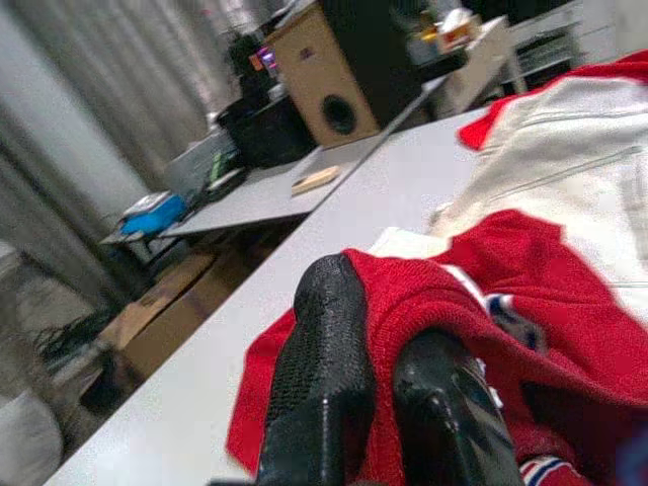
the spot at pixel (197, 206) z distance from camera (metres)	1.369
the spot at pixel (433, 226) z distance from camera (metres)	0.476
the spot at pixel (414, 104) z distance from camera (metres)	1.072
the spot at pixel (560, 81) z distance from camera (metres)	0.409
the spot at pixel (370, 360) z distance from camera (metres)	0.061
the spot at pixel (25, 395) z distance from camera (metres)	1.007
